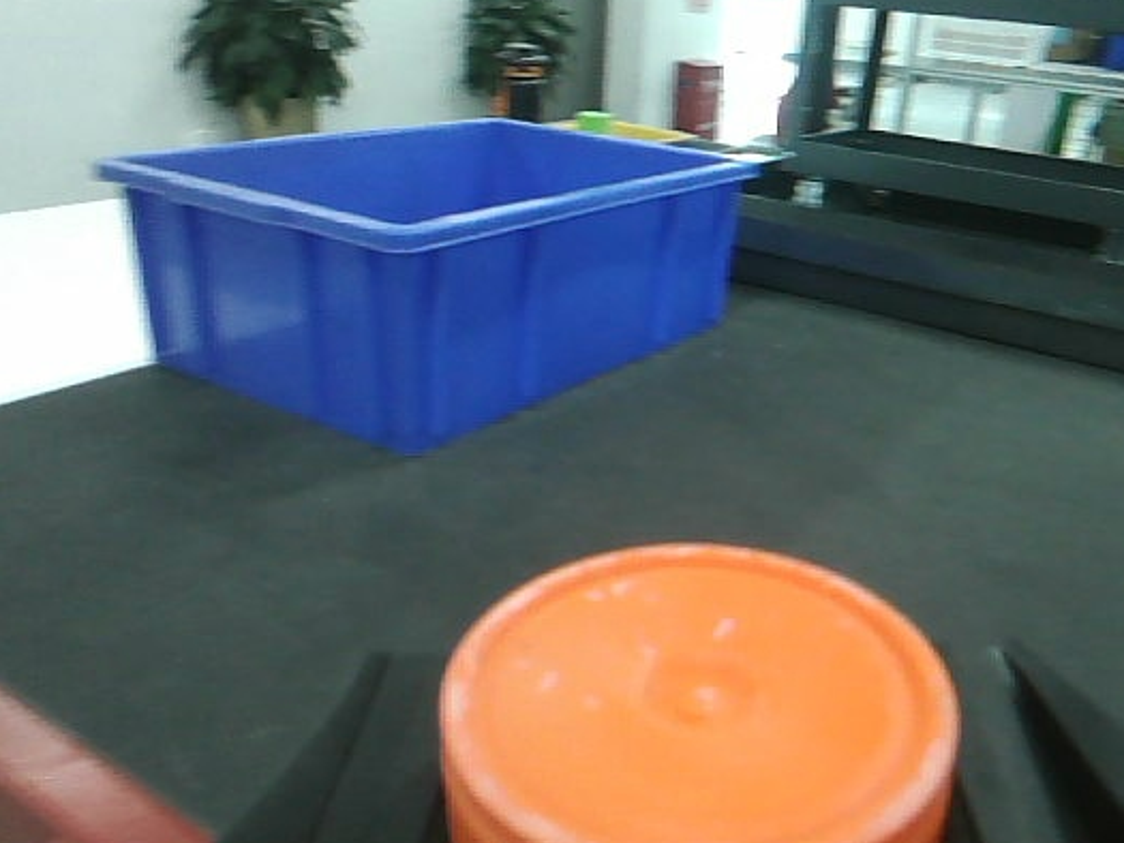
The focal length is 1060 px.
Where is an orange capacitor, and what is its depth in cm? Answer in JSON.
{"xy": [701, 724], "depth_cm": 8.8}
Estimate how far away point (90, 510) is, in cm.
67.9
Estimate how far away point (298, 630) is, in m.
0.572
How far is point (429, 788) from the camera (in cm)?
8.7
